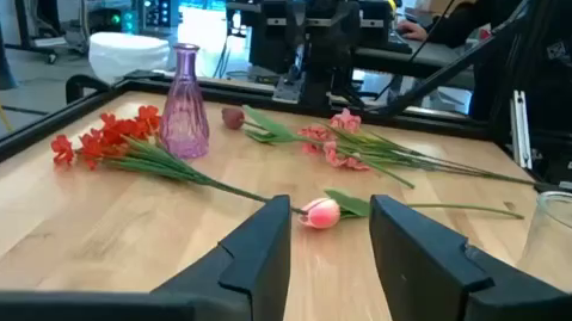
1. i need the depth for the spot at <323, 118>
Reply in plain English.
I'd estimate 29.4 inches.
2. Which is closest to the camera between the spot at <238, 201> and the spot at <136, 80>? Reply in plain English.
Looks like the spot at <238, 201>.
3. Give the depth of the spot at <184, 195> relative to the camera. Reply in plain English.
Close to 17.6 inches.
4. Range to the spot at <318, 232>? Reply in plain English.
16.2 inches, roughly.
